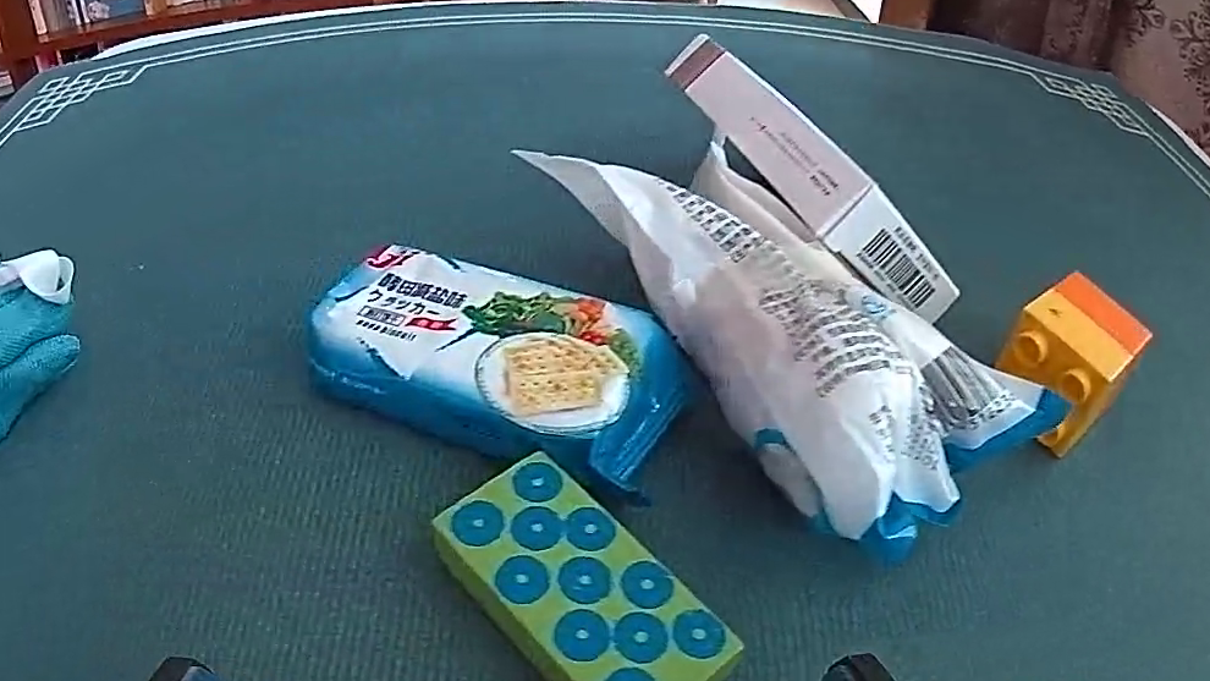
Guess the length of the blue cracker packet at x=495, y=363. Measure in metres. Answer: Estimated 0.091 metres.
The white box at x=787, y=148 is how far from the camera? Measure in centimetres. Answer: It's about 17.7 centimetres away.
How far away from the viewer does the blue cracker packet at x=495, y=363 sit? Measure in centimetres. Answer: 16.5 centimetres from the camera.
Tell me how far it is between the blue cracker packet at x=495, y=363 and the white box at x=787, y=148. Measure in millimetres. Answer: It comes to 97 millimetres.
